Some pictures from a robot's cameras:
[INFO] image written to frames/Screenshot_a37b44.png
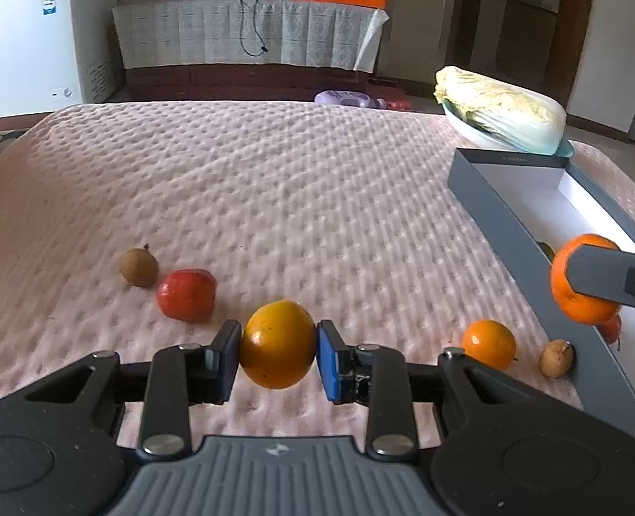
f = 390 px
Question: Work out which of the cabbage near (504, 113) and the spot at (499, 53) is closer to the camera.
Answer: the cabbage near (504, 113)

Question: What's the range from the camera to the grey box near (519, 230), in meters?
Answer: approximately 0.268 metres

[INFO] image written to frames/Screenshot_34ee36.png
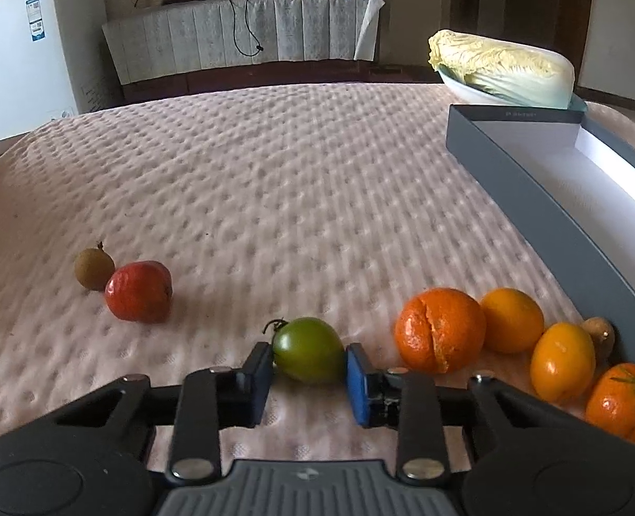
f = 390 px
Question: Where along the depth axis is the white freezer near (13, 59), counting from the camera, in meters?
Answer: approximately 1.125 metres

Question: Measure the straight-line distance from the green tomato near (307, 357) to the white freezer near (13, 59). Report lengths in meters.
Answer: approximately 1.859 metres

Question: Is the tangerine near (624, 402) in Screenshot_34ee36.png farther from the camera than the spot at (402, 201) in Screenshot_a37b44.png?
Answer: no

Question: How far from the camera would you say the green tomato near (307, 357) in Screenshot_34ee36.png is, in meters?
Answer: approximately 0.144 metres

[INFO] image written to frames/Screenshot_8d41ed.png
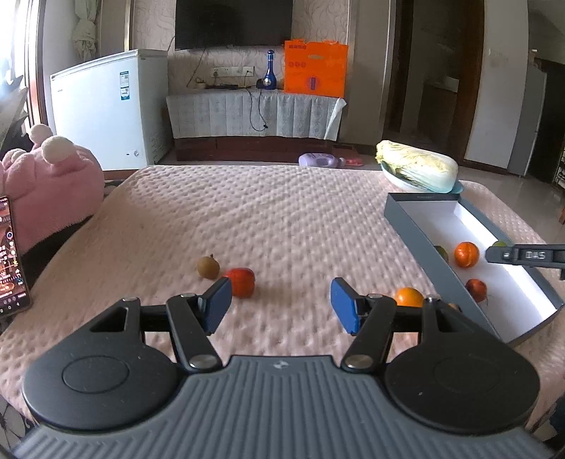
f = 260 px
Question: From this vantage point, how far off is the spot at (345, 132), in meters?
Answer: approximately 2.108 metres

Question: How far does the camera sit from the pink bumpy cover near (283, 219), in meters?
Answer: approximately 0.405 metres

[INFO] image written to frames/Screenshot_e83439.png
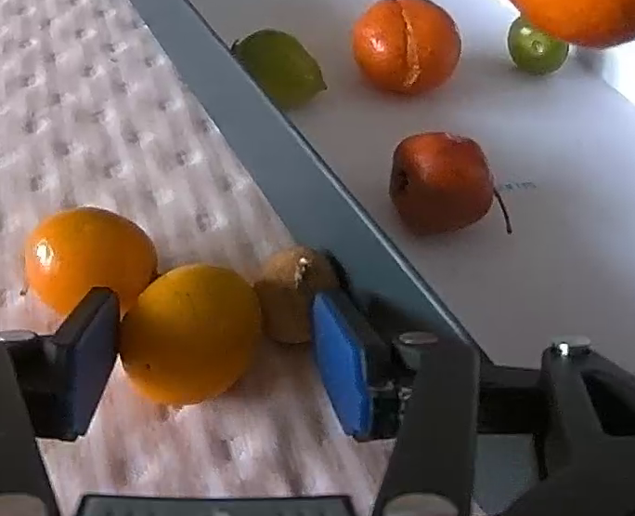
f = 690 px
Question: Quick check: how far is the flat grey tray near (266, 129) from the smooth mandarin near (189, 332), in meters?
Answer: approximately 0.069 metres

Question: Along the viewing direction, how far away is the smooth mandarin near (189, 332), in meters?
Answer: approximately 0.156 metres

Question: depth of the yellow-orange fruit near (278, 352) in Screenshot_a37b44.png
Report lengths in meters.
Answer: approximately 0.132 metres

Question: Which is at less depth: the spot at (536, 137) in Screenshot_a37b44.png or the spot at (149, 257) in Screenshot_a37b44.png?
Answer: the spot at (149, 257) in Screenshot_a37b44.png

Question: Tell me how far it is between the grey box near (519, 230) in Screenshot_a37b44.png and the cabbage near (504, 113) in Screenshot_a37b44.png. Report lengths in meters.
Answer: approximately 0.261 metres

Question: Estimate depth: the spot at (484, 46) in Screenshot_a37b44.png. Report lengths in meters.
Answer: approximately 2.880 metres

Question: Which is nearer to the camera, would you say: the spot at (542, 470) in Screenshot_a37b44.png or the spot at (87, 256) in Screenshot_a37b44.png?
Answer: the spot at (542, 470) in Screenshot_a37b44.png

